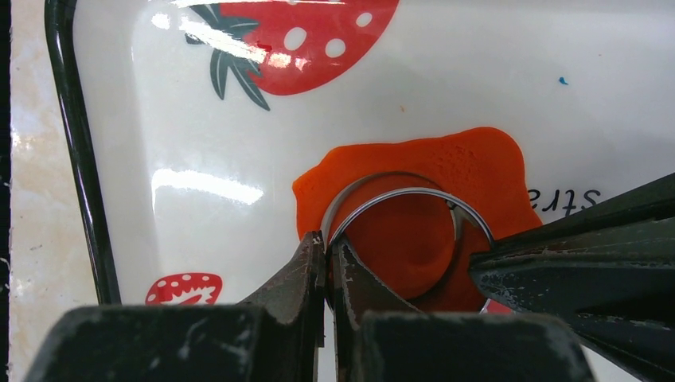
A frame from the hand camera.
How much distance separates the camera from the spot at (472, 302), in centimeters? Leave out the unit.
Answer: 14.9
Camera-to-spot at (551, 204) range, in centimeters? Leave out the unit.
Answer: 16.2
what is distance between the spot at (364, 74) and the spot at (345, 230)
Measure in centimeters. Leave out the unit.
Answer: 6.7
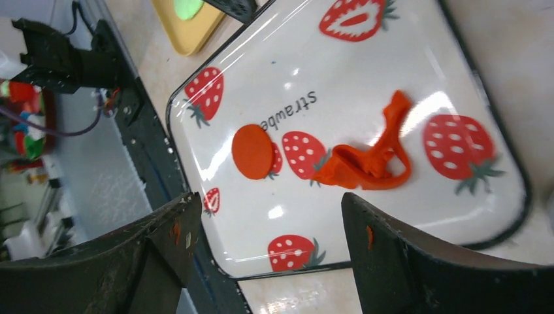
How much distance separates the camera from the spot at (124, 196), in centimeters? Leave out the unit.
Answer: 54.5
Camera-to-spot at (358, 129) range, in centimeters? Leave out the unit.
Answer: 25.2
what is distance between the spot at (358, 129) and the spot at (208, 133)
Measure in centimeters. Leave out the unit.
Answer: 20.7
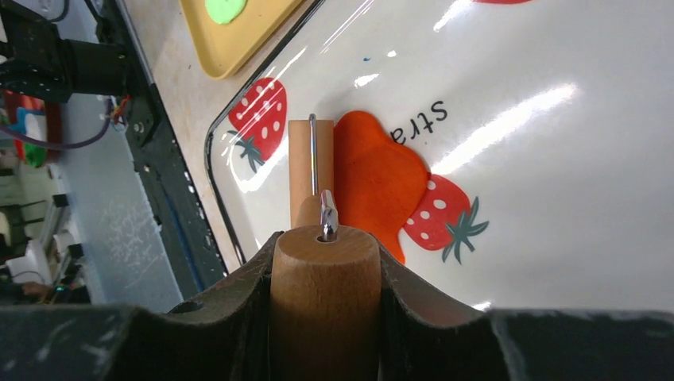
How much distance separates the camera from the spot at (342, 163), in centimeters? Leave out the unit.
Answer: 24.3
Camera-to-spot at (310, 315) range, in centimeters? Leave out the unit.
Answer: 8.6
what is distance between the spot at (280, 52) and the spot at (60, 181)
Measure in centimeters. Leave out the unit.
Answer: 76.8
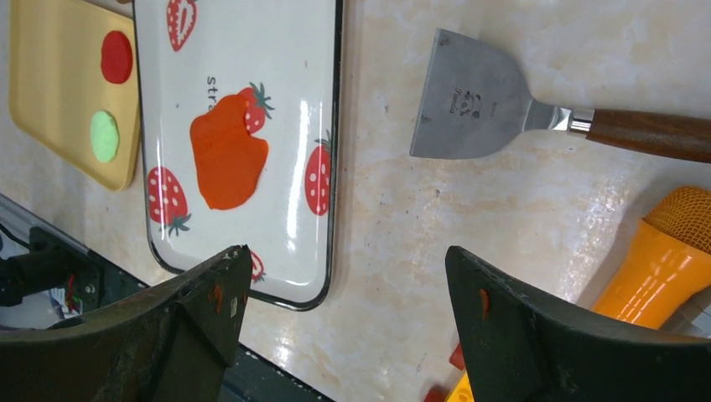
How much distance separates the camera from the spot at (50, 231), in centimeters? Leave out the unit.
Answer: 59.6
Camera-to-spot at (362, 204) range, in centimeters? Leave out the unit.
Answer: 33.5
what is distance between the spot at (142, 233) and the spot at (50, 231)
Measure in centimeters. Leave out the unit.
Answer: 24.4
